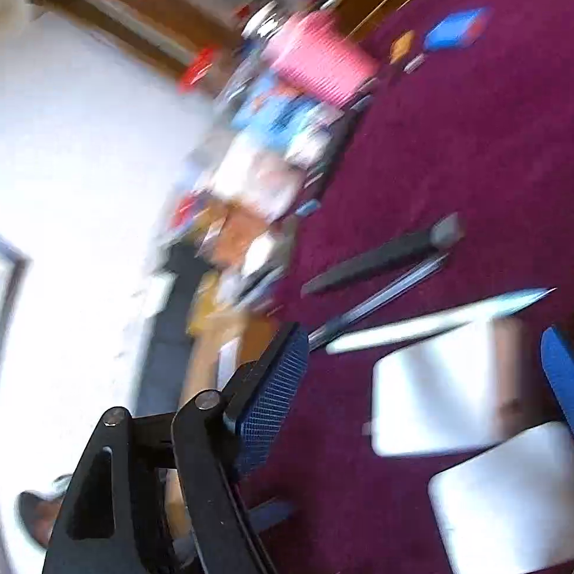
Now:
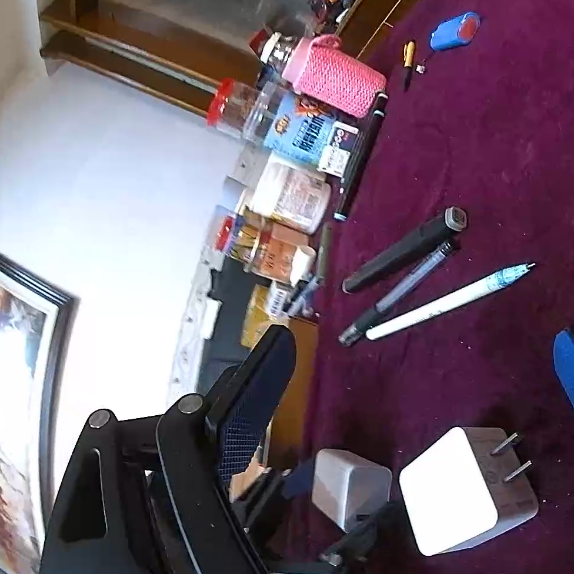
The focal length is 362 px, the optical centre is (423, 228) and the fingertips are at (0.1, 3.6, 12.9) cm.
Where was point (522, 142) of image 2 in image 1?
[525, 159]
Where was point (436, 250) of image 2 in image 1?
[420, 265]
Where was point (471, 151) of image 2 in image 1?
[465, 160]
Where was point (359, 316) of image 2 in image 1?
[325, 322]
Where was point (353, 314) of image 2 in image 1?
[318, 318]
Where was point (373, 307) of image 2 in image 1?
[342, 314]
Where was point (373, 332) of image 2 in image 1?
[339, 343]
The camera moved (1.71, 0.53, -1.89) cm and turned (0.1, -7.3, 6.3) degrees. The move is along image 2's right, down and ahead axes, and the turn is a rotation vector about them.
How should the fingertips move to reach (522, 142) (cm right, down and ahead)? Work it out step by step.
Same point in image 1: (525, 159)
Lens distortion: small
With the camera's turn undone = (525, 159) rotated by (-0.1, 7.3, -6.3) degrees = (568, 143)
Parallax in x = 568 - 522 = 46 px
Pixels from centre = 568 - 423 = 145 px
Depth = (focal length * move right - pixels from centre * move ahead) / parallax = (362 * 1.71 - 145 * (-1.89)) / 46 = (619.02 - (-274.05)) / 46 = 893.07 / 46 = 19.4 cm
Right of the camera: about 5.6 cm
Down from the camera: about -4.9 cm
From the fingertips = (right, down, depth) - fingertips = (5.6, -4.9, 19.4) - (0.1, 3.6, 12.9) = (5.5, -8.5, 6.5) cm
Between the fingers? no
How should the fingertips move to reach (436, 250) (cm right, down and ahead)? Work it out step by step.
Same point in image 1: (420, 265)
Lens distortion: small
With the camera's turn undone = (420, 265) rotated by (-0.1, 7.3, -6.3) degrees = (470, 263)
Parallax in x = 470 - 436 = 34 px
Pixels from centre = 470 - 423 = 47 px
Depth = (focal length * move right - pixels from centre * move ahead) / parallax = (362 * 1.71 - 47 * (-1.89)) / 34 = (619.02 - (-88.83)) / 34 = 707.85 / 34 = 20.8 cm
Right of the camera = (x - centre x) * depth / focal length = (436 - 423) * 20.8 / 362 = 0.7 cm
Down from the camera = (y - centre y) * depth / focal length = (250 - 228) * 20.8 / 362 = 1.3 cm
From the fingertips = (right, down, depth) - fingertips = (0.7, 1.3, 20.8) - (0.1, 3.6, 12.9) = (0.6, -2.3, 7.9) cm
Between the fingers? no
